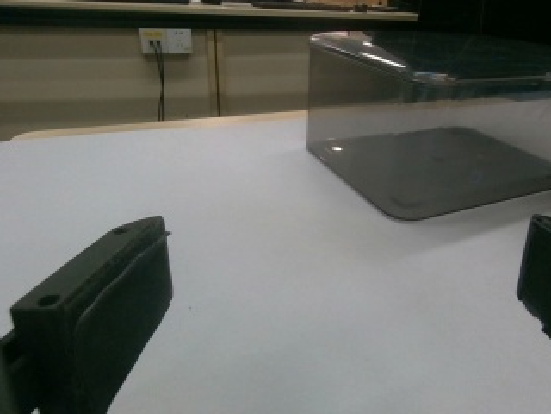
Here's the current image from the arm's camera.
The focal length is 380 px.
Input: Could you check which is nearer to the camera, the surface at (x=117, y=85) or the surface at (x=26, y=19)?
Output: The surface at (x=26, y=19)
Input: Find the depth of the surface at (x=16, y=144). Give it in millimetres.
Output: 367mm
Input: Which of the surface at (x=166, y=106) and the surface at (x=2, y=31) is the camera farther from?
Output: The surface at (x=166, y=106)
